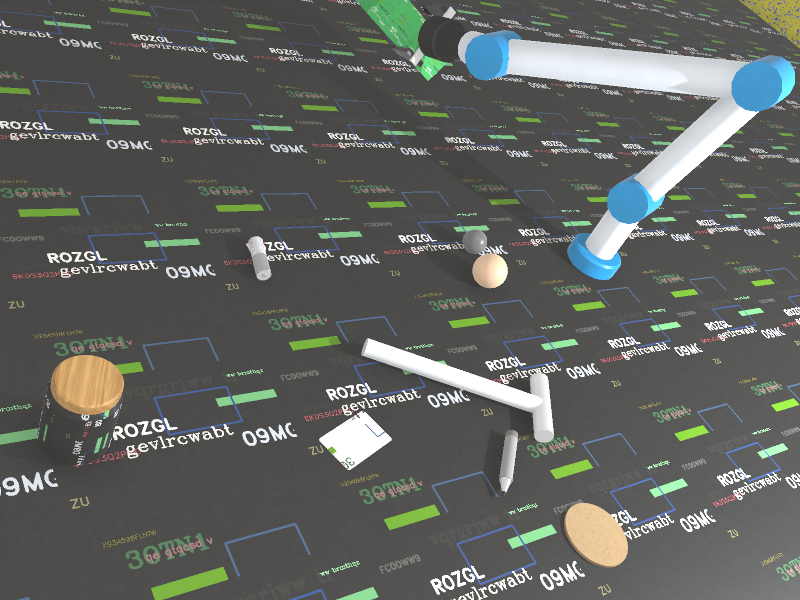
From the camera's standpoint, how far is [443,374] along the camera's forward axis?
3.844 ft

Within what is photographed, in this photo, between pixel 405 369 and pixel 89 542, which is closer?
pixel 89 542

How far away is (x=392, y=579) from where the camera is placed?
0.93m

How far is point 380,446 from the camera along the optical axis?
1060 mm

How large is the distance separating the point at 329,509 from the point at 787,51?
311.5 cm

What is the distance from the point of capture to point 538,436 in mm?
1174

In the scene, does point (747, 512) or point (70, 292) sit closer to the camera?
point (70, 292)

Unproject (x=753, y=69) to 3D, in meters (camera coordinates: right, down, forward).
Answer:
(0.526, -0.343, 1.267)

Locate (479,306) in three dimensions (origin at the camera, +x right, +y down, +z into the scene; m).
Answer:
(0.126, 0.010, 1.352)

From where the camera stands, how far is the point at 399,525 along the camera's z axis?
3.238 feet

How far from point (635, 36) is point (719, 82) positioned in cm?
151.2

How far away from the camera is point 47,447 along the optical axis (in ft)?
2.83

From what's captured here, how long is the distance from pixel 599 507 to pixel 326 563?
1.332 feet

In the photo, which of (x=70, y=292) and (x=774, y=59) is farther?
(x=774, y=59)

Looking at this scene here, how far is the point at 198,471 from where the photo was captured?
3.061 ft

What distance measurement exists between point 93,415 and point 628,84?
967 millimetres

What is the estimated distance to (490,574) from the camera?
3.241ft

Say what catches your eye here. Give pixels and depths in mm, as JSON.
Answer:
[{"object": "box", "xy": [401, 28], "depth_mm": 1608}, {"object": "hammer", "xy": [474, 384], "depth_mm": 1181}]
